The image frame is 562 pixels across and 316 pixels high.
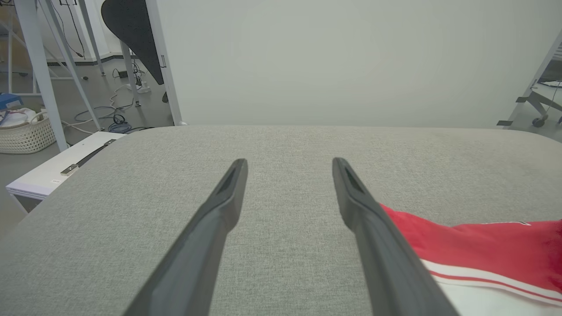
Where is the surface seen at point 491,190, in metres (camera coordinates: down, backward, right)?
(0.060, -0.304, 0.316)

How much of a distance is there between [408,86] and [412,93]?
32 millimetres

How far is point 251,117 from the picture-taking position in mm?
727

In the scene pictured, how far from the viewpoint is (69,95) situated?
1653 mm

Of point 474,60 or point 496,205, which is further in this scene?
point 474,60

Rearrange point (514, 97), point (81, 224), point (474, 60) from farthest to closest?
point (514, 97) → point (474, 60) → point (81, 224)

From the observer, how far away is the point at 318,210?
0.27 meters

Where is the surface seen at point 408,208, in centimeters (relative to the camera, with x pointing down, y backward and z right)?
(7.5, -27.2, 16.7)

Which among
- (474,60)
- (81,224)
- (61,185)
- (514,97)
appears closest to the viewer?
(81,224)

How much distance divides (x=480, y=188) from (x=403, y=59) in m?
0.46

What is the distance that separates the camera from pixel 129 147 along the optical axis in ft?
1.31

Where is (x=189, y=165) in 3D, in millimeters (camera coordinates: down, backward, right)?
(23, -337, -142)

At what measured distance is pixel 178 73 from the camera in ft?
2.11

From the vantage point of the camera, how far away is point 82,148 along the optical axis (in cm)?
72.6

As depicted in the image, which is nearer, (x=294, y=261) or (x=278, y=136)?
(x=294, y=261)

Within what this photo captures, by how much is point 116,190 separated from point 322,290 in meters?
0.30

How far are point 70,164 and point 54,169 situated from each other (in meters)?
0.04

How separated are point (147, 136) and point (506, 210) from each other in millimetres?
611

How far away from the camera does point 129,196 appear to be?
0.28 metres

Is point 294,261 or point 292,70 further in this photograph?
point 292,70

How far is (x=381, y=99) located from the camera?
0.69 metres

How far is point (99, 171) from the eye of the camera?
0.34m

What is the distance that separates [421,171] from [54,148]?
150.8cm
